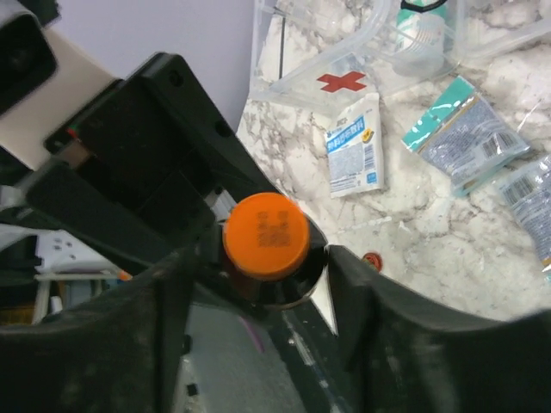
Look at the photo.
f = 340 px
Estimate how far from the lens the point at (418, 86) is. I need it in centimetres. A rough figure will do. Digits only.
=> 36
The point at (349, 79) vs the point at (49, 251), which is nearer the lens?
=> point at (349, 79)
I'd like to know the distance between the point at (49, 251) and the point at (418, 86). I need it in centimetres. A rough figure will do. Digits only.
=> 50
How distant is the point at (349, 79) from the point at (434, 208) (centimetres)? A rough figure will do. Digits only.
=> 16
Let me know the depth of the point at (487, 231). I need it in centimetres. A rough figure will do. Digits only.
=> 29
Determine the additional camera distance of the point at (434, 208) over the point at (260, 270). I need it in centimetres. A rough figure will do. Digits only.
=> 22
